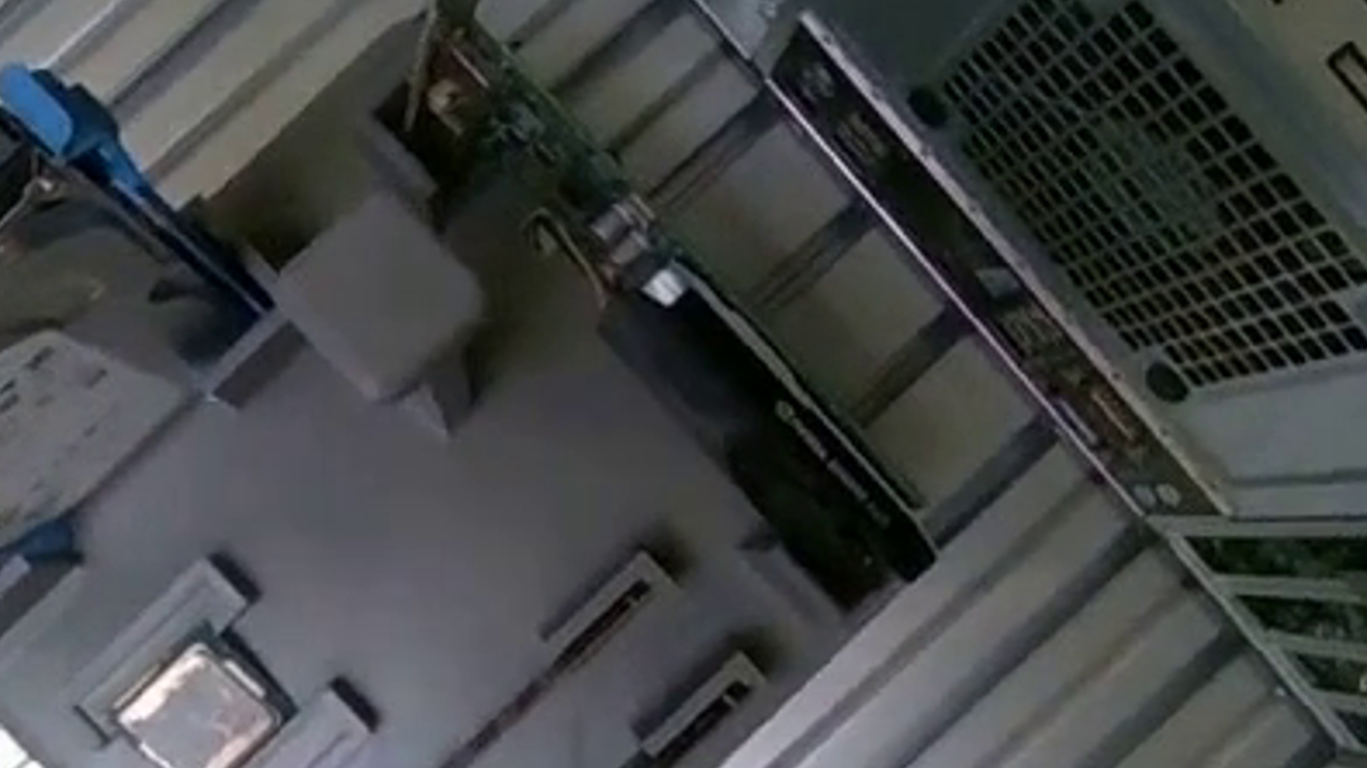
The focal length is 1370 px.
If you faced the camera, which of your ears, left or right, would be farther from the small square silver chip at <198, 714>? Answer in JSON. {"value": "left"}
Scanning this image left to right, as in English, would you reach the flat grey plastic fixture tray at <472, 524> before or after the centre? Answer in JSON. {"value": "before"}
